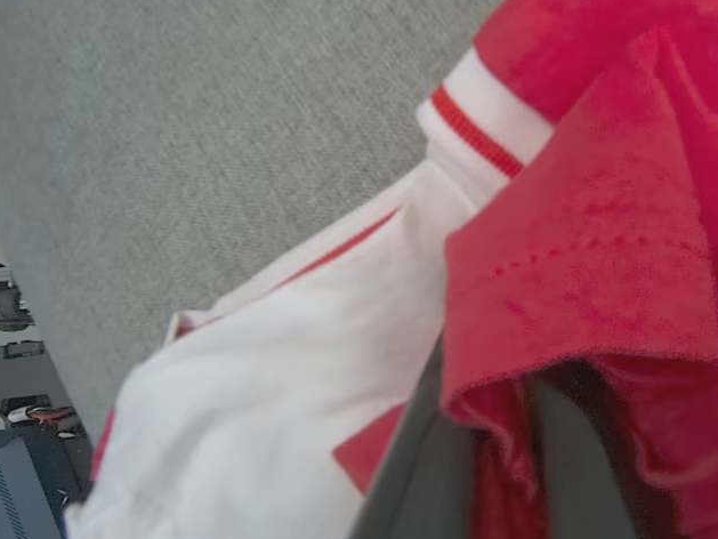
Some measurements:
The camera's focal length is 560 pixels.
Depth of the surface at (50, 220) from the viewer? Tell me briefly. Depth: 0.187 m.
Check which of the surface at (10, 14) and the surface at (268, 312) is farther from the camera. Answer in a sentence. That's the surface at (10, 14).
What's the depth of the surface at (299, 439) in this frame? Tell me briefly. Around 0.111 m.
How far from the camera would you say the surface at (158, 104) is? Answer in a sentence. It's 0.156 m away.
So how far away from us is the surface at (161, 298) in this picture? Tell me briefly. Estimated at 0.159 m.
